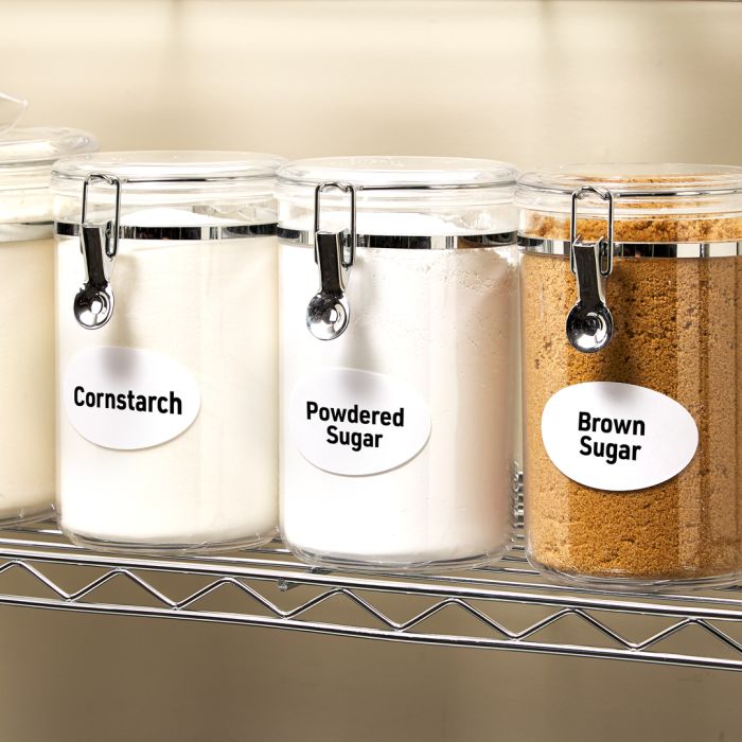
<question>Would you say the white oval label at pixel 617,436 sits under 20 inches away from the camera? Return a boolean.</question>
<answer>false</answer>
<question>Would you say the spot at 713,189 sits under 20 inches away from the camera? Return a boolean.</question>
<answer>false</answer>
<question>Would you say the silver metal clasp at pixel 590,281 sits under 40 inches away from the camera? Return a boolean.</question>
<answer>true</answer>
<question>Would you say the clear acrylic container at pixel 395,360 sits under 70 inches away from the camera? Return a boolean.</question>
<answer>true</answer>
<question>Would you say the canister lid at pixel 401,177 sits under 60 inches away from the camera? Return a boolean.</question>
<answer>true</answer>
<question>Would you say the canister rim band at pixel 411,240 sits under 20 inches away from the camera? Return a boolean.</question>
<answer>false</answer>
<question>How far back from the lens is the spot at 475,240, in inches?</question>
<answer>34.8</answer>
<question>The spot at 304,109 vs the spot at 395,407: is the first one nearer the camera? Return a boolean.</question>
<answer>false</answer>
